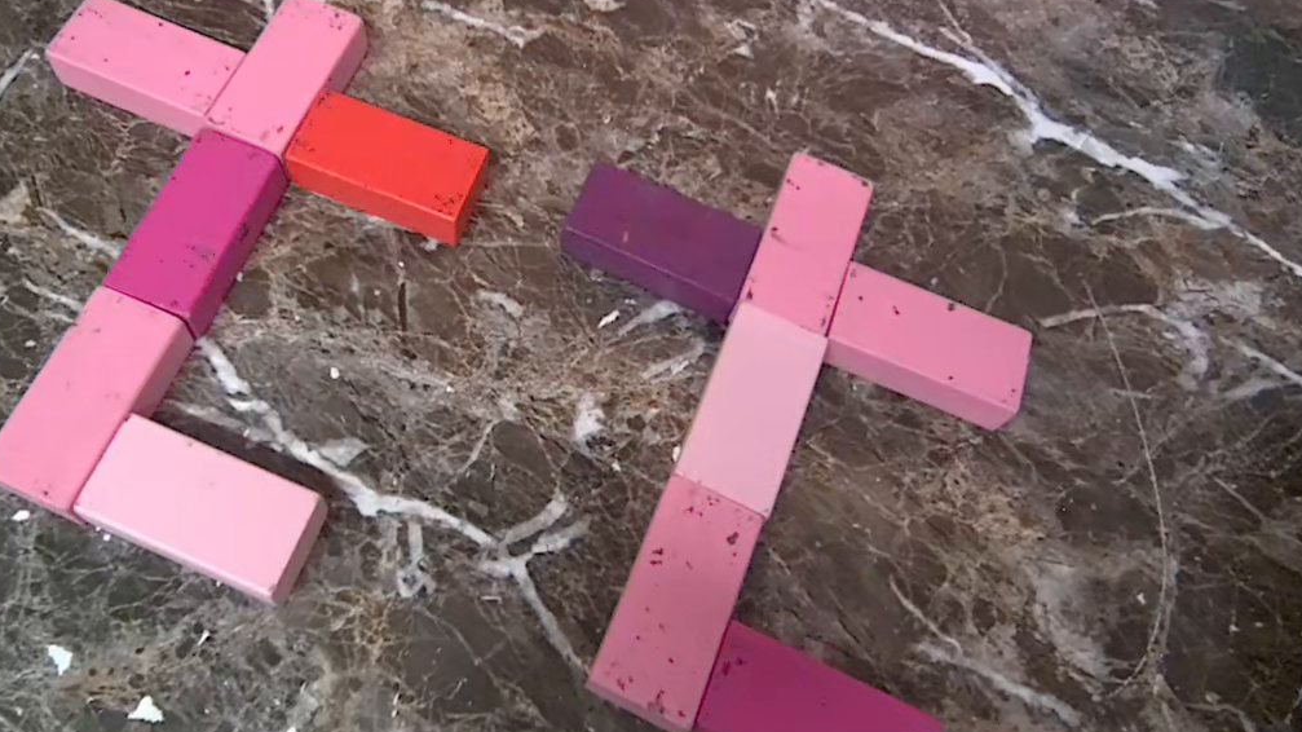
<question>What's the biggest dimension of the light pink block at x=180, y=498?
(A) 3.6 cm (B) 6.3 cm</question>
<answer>(B) 6.3 cm</answer>
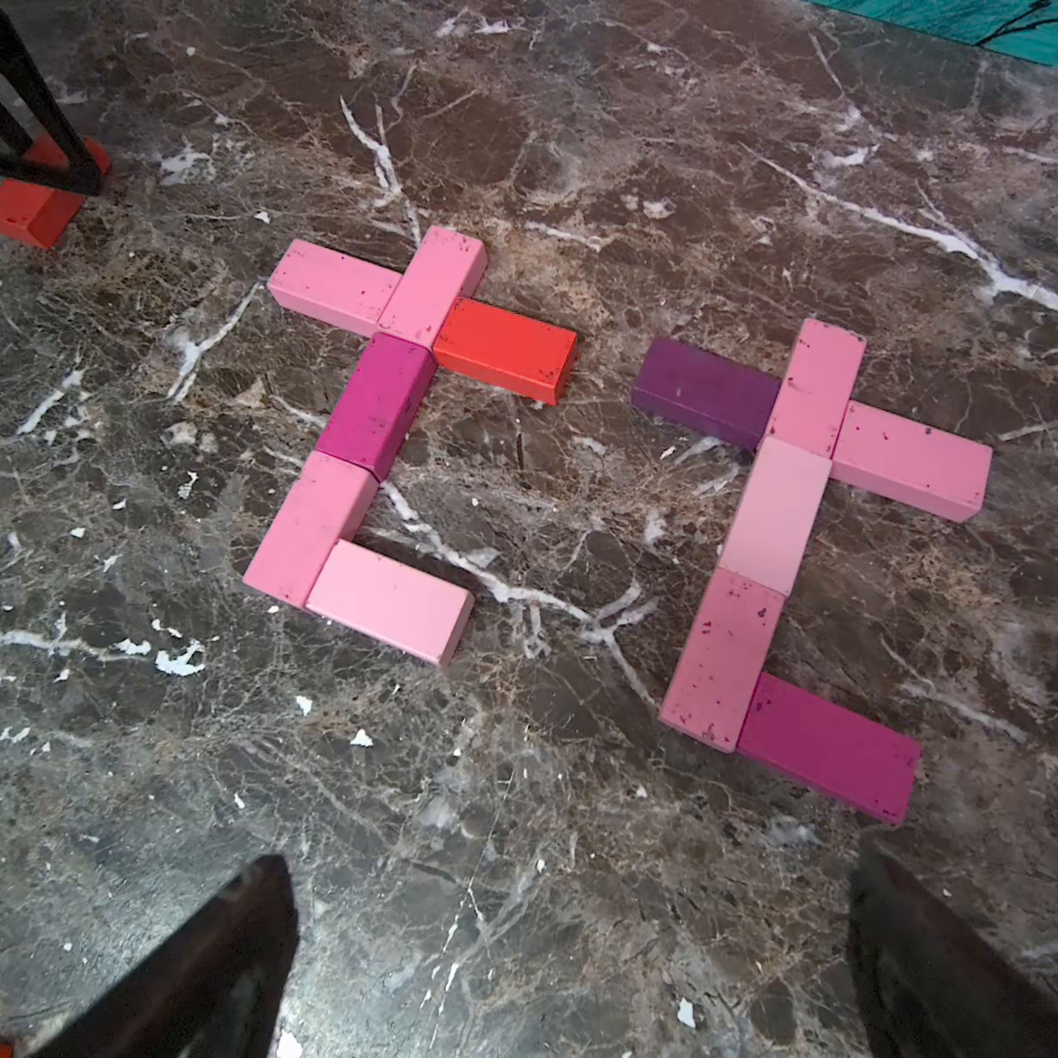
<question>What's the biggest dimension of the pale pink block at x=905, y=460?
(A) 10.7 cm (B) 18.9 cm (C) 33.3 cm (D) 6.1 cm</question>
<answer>(D) 6.1 cm</answer>
